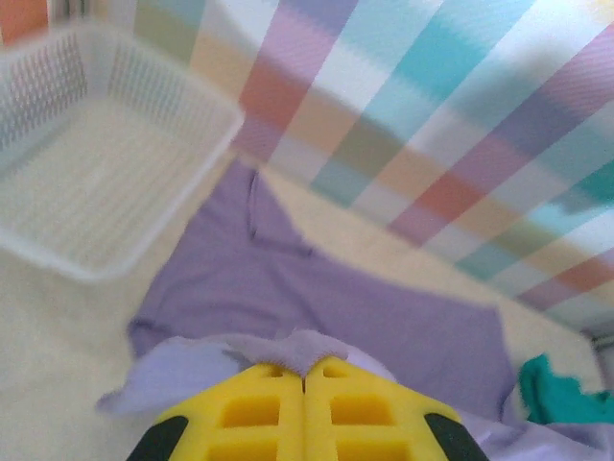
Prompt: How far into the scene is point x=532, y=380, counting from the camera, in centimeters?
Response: roughly 64.8 cm

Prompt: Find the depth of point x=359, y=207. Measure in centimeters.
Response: roughly 71.5 cm

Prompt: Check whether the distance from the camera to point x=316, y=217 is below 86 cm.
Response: yes

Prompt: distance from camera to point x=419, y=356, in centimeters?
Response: roughly 59.9 cm

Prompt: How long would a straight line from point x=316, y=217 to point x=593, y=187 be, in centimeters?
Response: roughly 44.5 cm

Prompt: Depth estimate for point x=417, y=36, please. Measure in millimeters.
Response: roughly 477 mm

